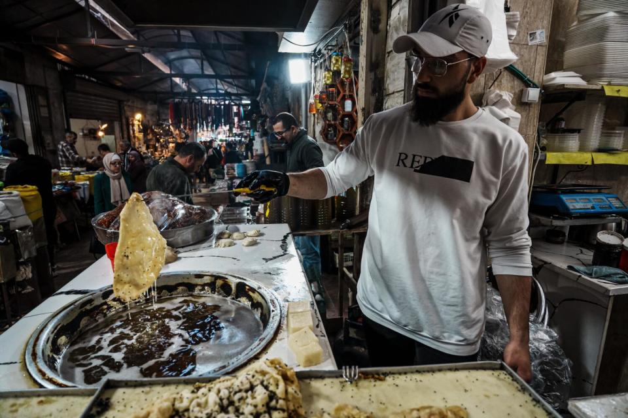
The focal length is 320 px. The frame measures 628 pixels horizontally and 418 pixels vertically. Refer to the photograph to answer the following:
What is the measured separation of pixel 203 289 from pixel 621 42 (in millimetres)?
3808

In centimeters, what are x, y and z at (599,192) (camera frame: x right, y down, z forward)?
(263, -15, 299)

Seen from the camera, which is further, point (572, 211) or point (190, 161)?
point (190, 161)

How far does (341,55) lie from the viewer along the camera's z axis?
480 cm

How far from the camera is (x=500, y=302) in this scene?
2525 mm

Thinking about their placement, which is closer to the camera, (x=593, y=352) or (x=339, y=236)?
(x=593, y=352)

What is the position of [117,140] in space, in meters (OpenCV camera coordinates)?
(-9.33, -3.25, 15.43)

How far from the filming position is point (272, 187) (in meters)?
2.02

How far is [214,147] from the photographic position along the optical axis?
1208 centimetres

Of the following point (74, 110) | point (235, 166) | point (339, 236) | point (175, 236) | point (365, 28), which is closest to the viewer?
point (175, 236)

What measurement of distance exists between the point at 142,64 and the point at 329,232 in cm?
1188

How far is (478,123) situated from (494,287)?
1.86 m

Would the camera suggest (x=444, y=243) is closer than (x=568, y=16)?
Yes

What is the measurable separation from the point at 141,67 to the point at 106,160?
22.5ft

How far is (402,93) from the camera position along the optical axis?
8.65 feet

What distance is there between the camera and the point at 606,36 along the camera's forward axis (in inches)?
106

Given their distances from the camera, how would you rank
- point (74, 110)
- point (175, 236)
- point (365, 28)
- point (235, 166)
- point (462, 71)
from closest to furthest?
point (462, 71), point (175, 236), point (365, 28), point (235, 166), point (74, 110)

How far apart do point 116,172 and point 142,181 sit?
1.69 meters

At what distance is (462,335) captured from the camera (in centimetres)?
161

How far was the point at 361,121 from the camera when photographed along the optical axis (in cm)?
325

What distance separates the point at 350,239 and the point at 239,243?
9.00 feet

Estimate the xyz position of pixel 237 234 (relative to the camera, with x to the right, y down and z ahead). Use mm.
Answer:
(-637, 214, 2693)

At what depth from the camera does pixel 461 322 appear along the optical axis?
1.60 m
